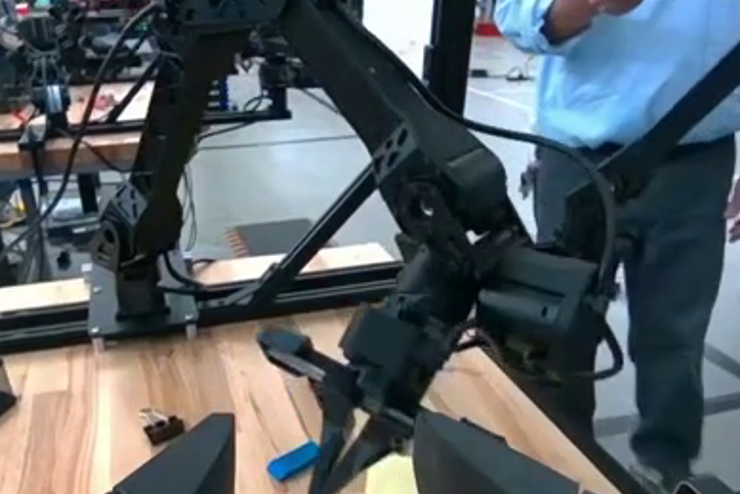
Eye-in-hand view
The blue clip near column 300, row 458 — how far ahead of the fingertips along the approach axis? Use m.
0.369 metres

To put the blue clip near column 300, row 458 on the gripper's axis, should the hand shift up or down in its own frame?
down

